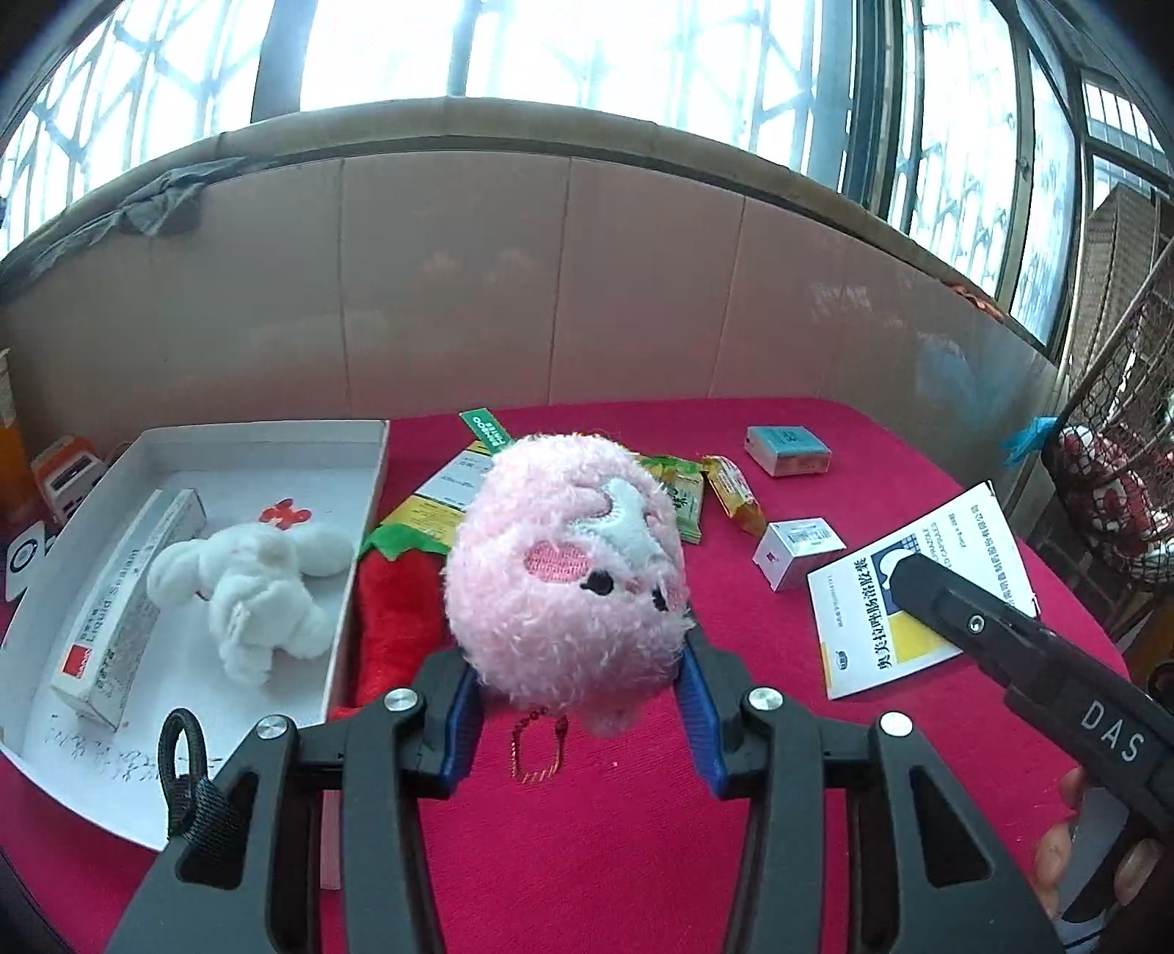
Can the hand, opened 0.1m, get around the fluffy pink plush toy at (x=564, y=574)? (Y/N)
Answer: Y
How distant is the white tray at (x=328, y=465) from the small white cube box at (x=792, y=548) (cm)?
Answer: 34.3cm
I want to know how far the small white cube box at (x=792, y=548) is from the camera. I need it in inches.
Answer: 10.1in
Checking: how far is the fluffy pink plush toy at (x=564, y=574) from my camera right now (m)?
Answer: 0.087m
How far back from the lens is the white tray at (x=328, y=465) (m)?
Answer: 0.319m
